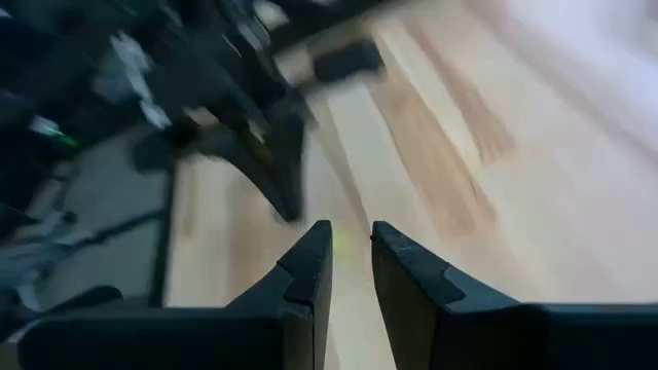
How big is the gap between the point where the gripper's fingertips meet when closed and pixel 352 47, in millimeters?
132

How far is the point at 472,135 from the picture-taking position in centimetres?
27.3

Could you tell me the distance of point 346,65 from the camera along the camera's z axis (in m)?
0.197

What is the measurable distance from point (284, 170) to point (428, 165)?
0.119m

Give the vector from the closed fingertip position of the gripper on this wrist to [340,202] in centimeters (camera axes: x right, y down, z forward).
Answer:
(0.2, -0.2, 17.1)

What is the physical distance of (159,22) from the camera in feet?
0.685

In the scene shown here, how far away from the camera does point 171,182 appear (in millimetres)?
381

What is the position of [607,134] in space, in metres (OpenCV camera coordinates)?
(0.199, -0.035, 0.234)

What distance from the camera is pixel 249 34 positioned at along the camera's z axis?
8.30 inches

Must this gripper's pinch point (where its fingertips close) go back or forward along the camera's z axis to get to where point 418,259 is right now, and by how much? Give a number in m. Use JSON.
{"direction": "back", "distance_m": 0.031}

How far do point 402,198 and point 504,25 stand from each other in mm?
224

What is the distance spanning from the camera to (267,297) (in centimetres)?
6.1

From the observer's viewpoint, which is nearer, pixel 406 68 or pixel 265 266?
pixel 265 266

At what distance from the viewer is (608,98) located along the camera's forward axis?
9.82 inches

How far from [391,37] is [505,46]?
129mm

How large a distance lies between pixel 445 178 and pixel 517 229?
63mm

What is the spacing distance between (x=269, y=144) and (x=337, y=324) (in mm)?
129

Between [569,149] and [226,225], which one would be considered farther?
[226,225]

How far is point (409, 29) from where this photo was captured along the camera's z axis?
1.284 feet

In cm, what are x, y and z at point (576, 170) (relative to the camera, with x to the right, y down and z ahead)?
(17.2, -0.9, 22.7)

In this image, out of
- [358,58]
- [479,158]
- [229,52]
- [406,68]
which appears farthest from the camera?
[406,68]

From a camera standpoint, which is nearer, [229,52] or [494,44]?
[229,52]

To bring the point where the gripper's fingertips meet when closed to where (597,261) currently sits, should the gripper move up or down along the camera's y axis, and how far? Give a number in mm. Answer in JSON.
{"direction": "down", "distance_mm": 27}

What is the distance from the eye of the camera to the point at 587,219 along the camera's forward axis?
0.678 feet

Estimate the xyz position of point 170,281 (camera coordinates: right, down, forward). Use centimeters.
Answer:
(-13.9, 8.7, 29.6)

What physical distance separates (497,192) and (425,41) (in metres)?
0.208

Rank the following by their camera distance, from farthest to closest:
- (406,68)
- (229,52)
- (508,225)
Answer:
(406,68) → (508,225) → (229,52)
